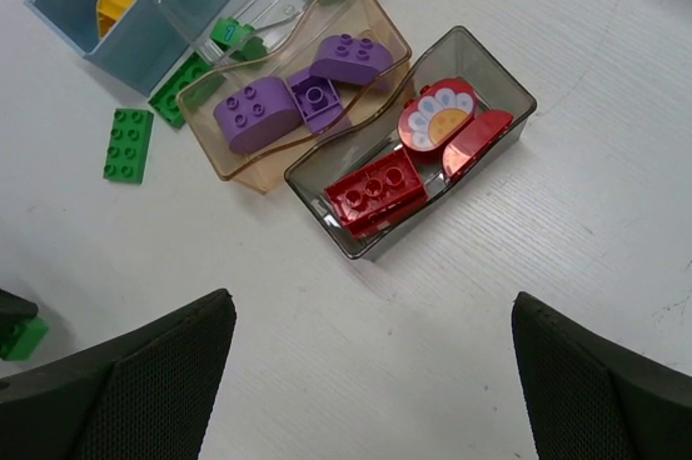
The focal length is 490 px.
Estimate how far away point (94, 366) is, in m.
0.086
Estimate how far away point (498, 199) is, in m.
0.377
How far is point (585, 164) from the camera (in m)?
0.371
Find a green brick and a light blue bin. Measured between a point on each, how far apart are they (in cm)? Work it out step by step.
Green brick: pixel (125, 159), depth ≈ 41.8 cm
Light blue bin: pixel (143, 46), depth ≈ 39.4 cm
Difference in the image plane ≈ 9.1 cm
Depth difference = 41.8 - 39.4 = 2.4 cm
Total distance = √(difference in the image plane² + depth difference²) = √(9.1² + 2.4²) = 9.4 cm
